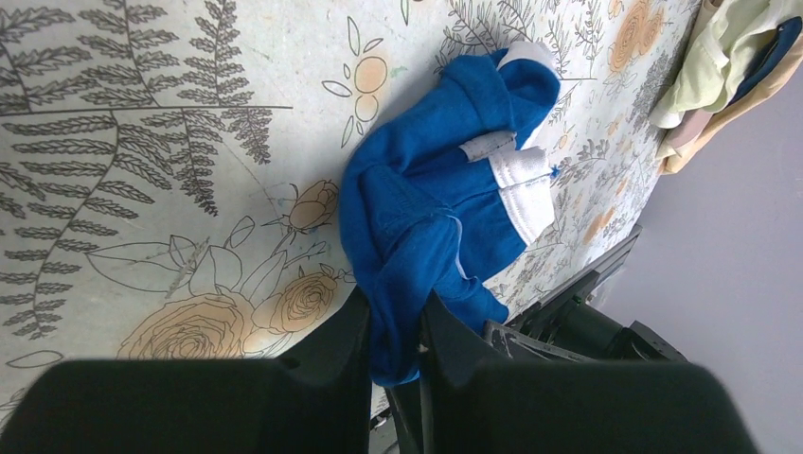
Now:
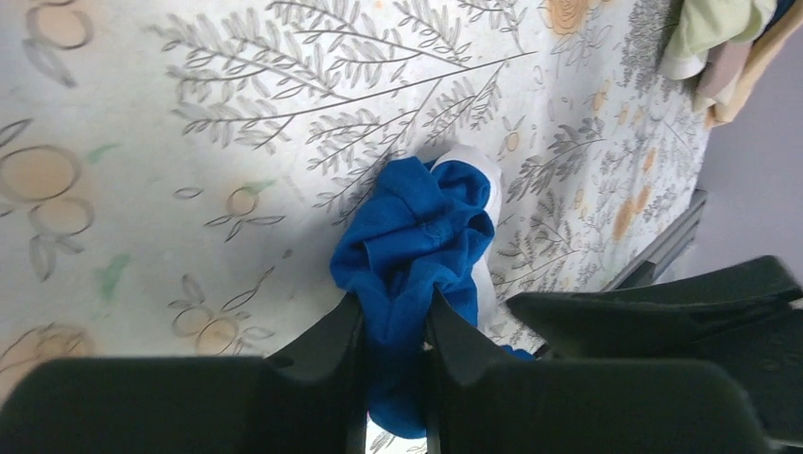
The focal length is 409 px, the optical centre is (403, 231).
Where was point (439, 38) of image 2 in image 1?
[558, 52]
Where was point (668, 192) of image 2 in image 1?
[622, 217]
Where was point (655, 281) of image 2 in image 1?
[595, 289]
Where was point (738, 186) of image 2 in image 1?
[665, 227]
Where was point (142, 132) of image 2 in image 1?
[418, 65]
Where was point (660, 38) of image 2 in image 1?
[657, 92]
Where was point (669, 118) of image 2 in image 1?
[642, 157]
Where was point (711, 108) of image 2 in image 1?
[666, 158]
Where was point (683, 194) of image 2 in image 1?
[629, 223]
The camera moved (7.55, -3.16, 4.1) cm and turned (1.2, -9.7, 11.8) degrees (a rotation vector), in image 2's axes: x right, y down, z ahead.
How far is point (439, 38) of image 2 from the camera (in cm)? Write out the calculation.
In image 1: (558, 52)
Lens distortion: small
Corrected for the turn = (558, 52) rotated by (-1.2, 9.7, -11.8) degrees = (597, 12)
Shift in x = 597 - 439 = 158 px
Pixels from centre = 597 - 403 = 194 px
Depth = (focal length * move right - pixels from centre * move ahead) / shift = (409 * 7.55 - 194 * 4.1) / 158 = (3087.95 - 795.4) / 158 = 2292.55 / 158 = 14.5 cm
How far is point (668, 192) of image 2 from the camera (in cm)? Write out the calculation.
In image 1: (622, 217)
Lens distortion: small
Corrected for the turn = (622, 217) rotated by (-1.2, 9.7, -11.8) degrees = (712, 167)
Shift in x = 712 - 668 = 44 px
Pixels from centre = 712 - 403 = 309 px
Depth = (focal length * move right - pixels from centre * move ahead) / shift = (409 * 7.55 - 309 * 4.1) / 44 = (3087.95 - 1266.9) / 44 = 1821.05 / 44 = 41.4 cm
